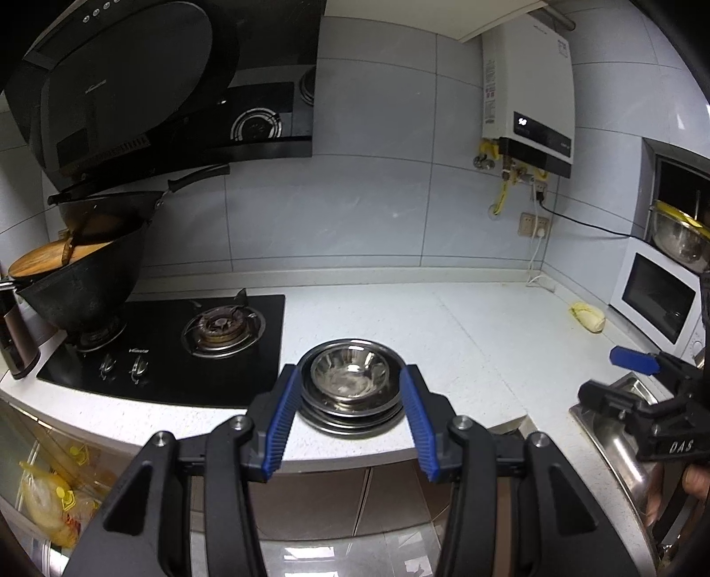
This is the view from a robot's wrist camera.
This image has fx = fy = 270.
Query: Of the point at (458,398) and the point at (509,140), is the latter farther from the camera? Return a boolean.
Result: true
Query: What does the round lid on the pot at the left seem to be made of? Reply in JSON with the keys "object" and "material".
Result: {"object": "round lid", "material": "wood"}
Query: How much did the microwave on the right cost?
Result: Can't tell from the photo.
Query: Compare the depth of the steel bowl at (348,375) and the point at (432,302); which is closer to the camera?
Result: That's the steel bowl at (348,375).
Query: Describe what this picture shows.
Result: A gripper with blue pads on its jaws faces a stack of metal bowls on a white kitchen counter, with a black gas stove on the left, a water heater on the wall and a microwave on the right.
Query: At what distance from the camera does the black gas stove at (177,345) appear?
Result: Its depth is about 19.7 in.
Query: If I'm looking through this camera, how far away is the white counter at (466,345)?
Result: The camera is 22.6 in from the white counter at (466,345).
